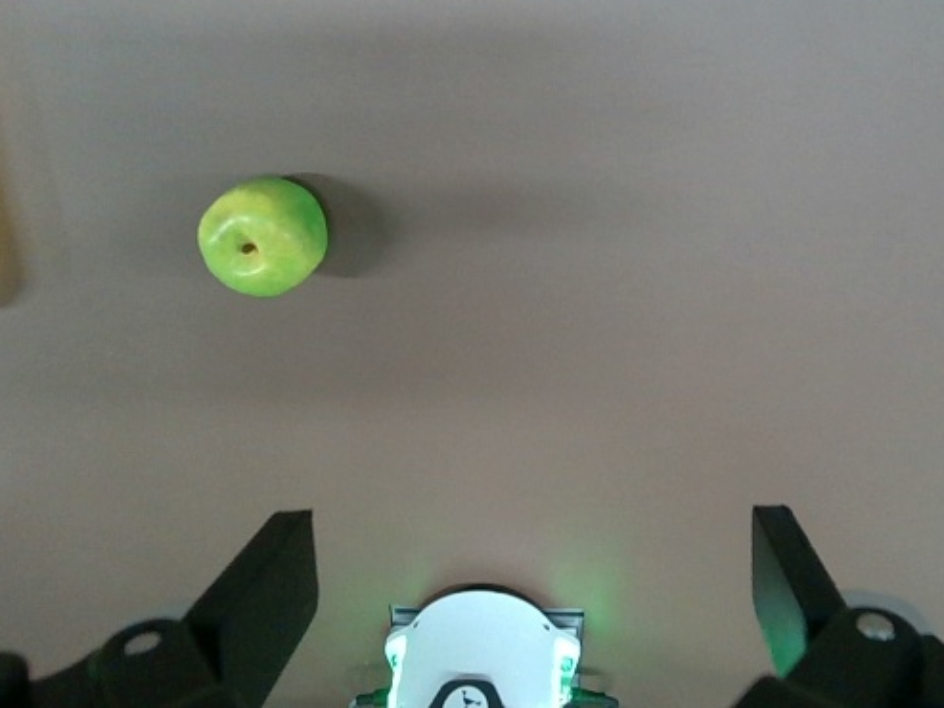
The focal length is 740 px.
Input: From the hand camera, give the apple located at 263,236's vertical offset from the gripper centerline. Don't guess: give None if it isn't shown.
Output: Up by 3.2 centimeters.
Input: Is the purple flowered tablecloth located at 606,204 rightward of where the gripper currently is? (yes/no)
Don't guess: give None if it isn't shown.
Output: None
